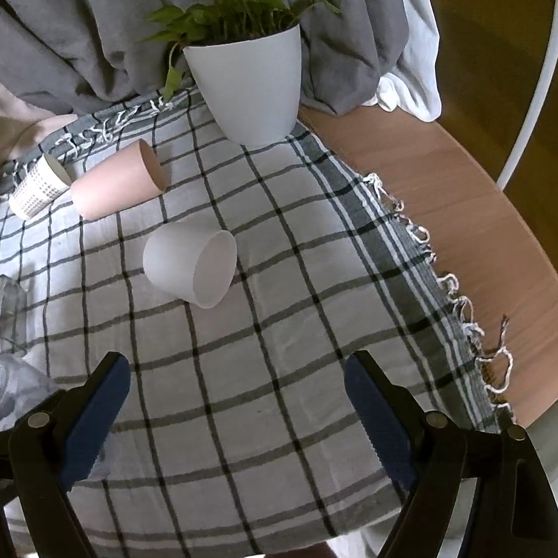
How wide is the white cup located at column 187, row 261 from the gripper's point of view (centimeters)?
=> 8.3 centimeters
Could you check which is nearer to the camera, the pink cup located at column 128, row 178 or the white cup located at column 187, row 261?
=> The white cup
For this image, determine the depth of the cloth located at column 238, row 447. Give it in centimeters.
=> 22.0 centimeters
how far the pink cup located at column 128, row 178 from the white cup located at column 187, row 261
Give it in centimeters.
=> 15.5 centimeters
